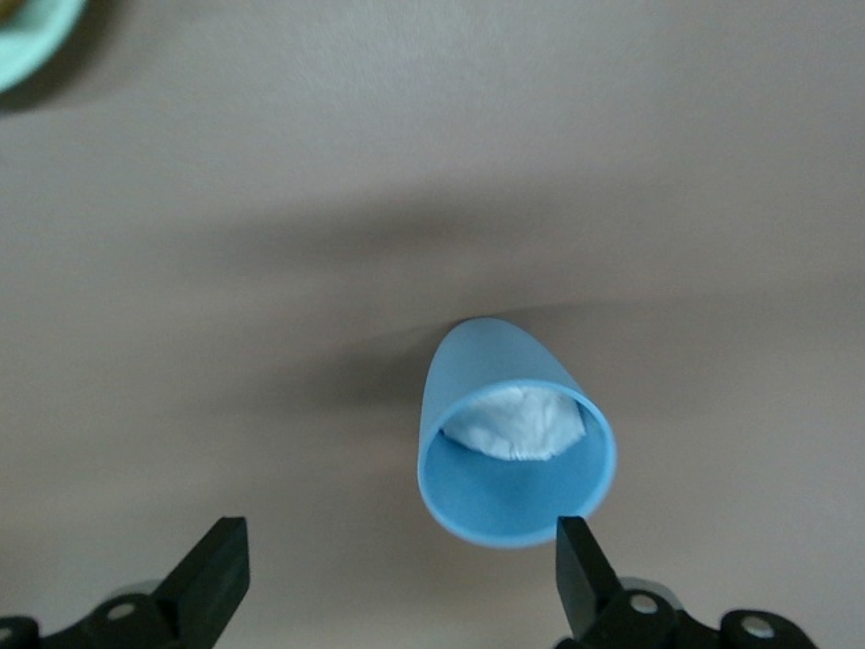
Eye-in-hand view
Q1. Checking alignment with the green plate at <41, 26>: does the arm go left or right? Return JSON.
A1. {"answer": "left"}

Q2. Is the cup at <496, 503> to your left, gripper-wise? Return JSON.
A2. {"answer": false}

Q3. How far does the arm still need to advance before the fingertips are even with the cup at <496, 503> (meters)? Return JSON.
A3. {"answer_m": 0.077}

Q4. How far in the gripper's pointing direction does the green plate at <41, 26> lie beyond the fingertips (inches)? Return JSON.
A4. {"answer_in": 2.8}

